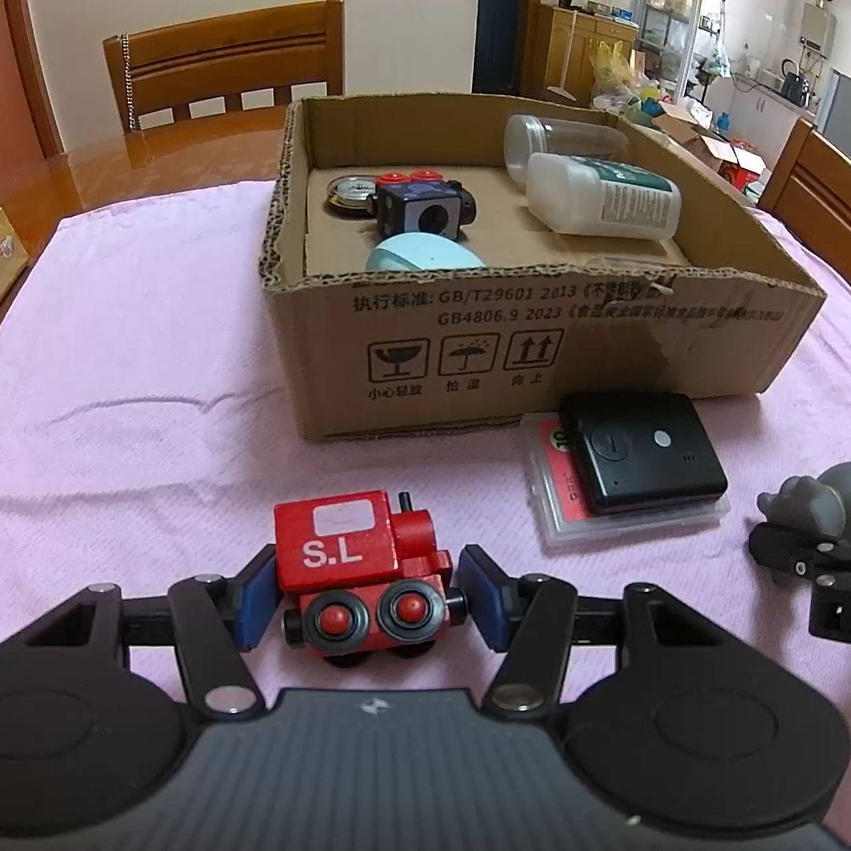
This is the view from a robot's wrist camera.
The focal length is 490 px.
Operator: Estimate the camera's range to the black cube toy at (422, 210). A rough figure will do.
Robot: 22 centimeters
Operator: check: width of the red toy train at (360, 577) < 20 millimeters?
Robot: no
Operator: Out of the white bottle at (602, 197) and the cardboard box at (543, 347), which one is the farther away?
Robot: the white bottle
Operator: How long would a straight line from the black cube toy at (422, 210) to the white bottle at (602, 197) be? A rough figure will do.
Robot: 10 centimeters
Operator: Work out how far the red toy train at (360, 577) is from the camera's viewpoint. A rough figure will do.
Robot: 13 centimeters
